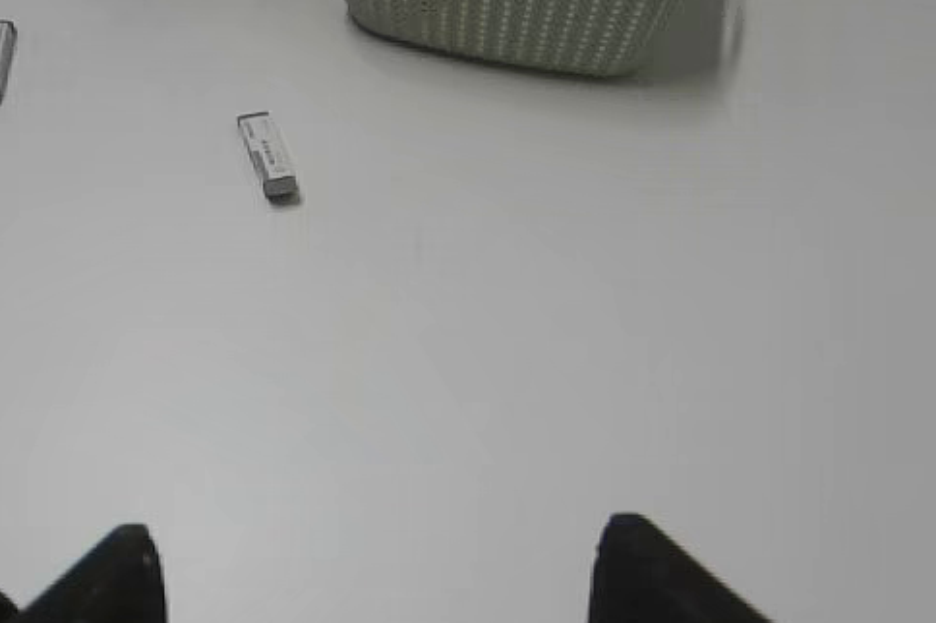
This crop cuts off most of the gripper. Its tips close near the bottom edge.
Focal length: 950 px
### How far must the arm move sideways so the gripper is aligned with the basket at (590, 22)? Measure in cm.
11.2 right

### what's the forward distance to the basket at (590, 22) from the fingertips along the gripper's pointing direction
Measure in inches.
16.4

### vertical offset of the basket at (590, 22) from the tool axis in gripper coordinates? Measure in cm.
4.7 up

